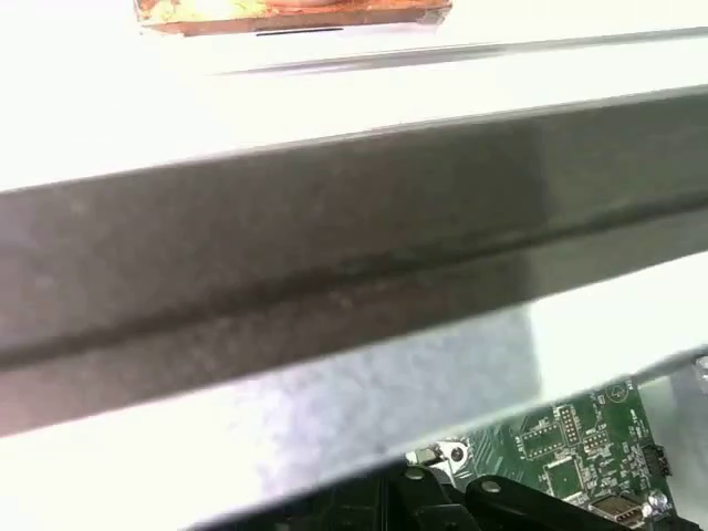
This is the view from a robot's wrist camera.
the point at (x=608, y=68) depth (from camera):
25.4 cm
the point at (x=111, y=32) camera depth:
19.4 cm
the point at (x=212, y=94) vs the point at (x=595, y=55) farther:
the point at (x=595, y=55)
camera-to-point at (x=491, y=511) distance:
13.8 cm
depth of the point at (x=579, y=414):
19.3 cm
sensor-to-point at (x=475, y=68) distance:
23.5 cm
